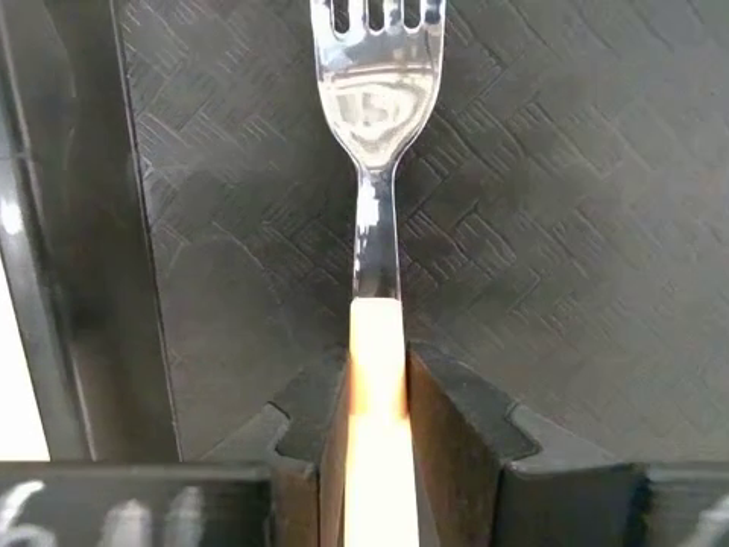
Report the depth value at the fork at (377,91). 9.0 centimeters
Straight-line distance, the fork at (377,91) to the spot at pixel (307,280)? 4.4 centimeters
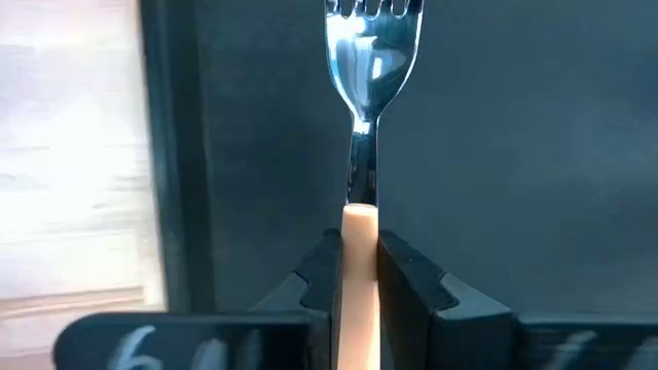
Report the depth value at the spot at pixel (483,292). 22.3 centimeters
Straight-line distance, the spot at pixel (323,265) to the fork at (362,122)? 4.6 centimeters
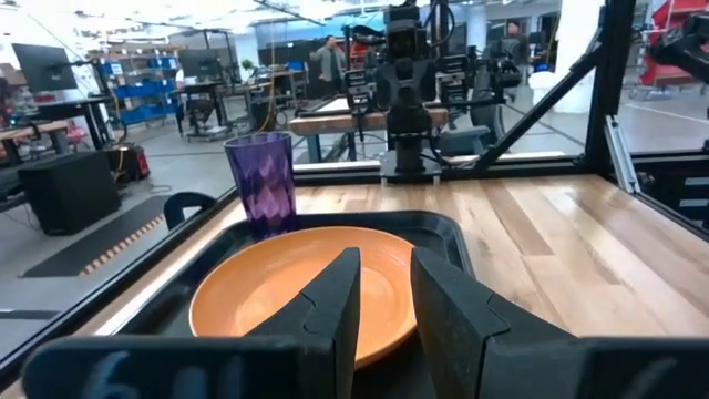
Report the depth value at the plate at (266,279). 43.9 centimeters
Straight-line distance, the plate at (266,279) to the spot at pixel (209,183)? 349.3 centimeters
